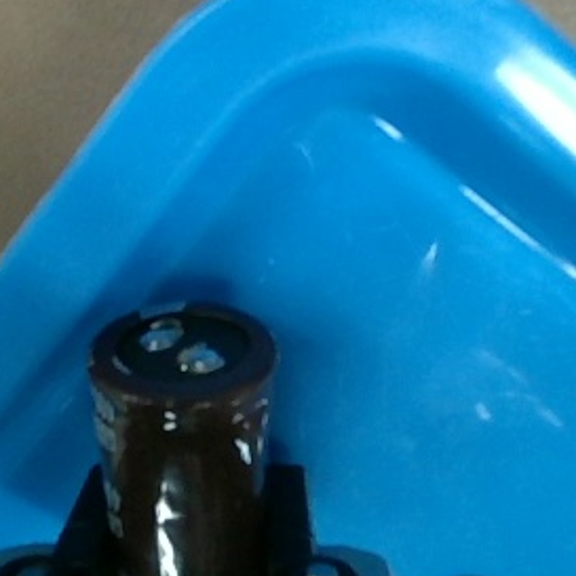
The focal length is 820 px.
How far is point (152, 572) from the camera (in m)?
0.126
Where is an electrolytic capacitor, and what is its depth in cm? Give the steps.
Pixel: (182, 501)
Edge pixels: (106, 497), (262, 497)
Apparent span = 262 - 106 = 156 px
True span ~ 2.4 cm
Distance = focal length * true span / apparent span = 820 * 2.4 / 156 = 12.6 cm
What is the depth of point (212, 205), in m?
0.138
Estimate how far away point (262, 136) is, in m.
0.132
